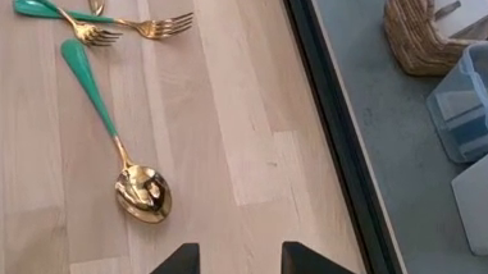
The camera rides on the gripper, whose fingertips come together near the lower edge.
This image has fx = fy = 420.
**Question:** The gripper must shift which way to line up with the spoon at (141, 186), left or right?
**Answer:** left

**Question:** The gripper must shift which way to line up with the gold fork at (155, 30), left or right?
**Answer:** left

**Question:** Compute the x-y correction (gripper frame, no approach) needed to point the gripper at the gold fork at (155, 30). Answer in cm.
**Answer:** left by 5.3 centimetres, then up by 6.4 centimetres

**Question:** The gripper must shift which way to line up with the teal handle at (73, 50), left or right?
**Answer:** left

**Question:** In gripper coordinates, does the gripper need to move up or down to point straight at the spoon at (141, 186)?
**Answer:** down

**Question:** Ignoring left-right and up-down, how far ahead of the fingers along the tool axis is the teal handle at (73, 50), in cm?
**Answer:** approx. 31.3 centimetres

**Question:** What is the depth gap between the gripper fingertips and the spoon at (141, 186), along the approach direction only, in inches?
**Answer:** approx. 8.6 inches

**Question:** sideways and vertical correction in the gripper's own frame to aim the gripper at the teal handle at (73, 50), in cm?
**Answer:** left by 12.7 centimetres, then up by 4.6 centimetres

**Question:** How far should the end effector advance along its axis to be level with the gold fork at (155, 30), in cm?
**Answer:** approx. 34.4 centimetres

